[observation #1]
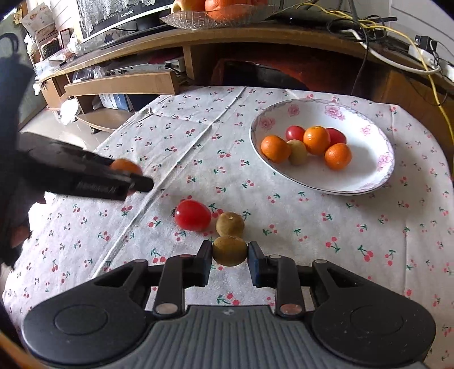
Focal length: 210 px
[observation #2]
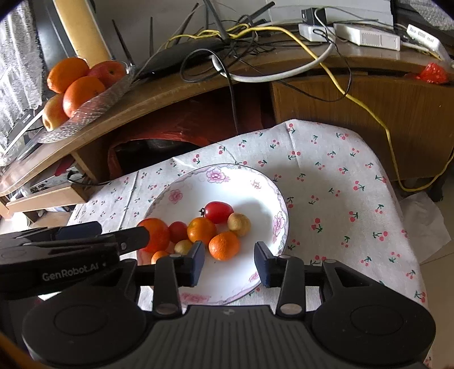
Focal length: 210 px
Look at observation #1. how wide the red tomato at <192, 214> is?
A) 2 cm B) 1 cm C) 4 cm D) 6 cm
C
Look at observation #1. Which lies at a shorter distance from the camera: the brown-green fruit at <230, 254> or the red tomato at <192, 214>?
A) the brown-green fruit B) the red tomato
A
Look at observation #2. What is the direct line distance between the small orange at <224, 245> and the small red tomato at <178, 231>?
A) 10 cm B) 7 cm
B
